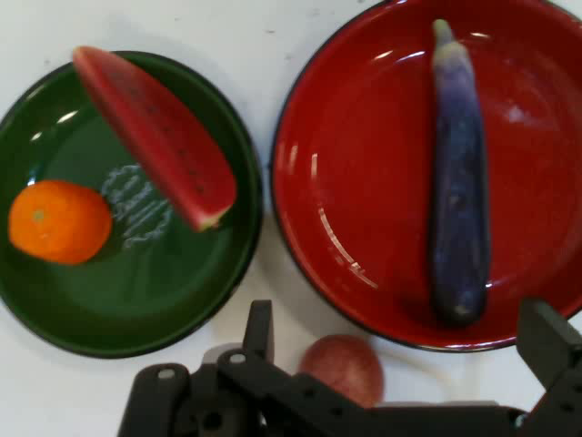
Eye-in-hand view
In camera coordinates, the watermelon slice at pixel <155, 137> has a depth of 34.5 centimetres.
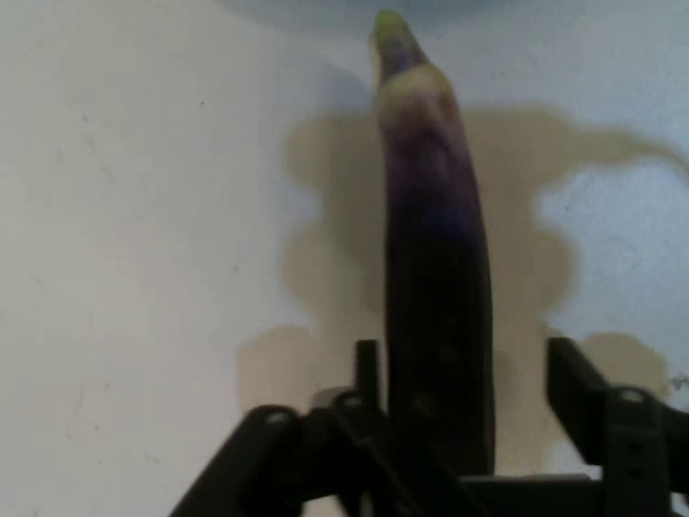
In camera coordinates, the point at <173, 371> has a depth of 25.5 centimetres.
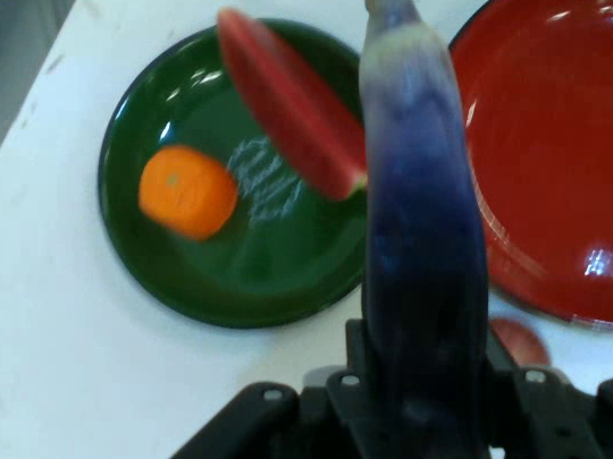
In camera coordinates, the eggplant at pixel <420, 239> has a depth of 14.4 centimetres.
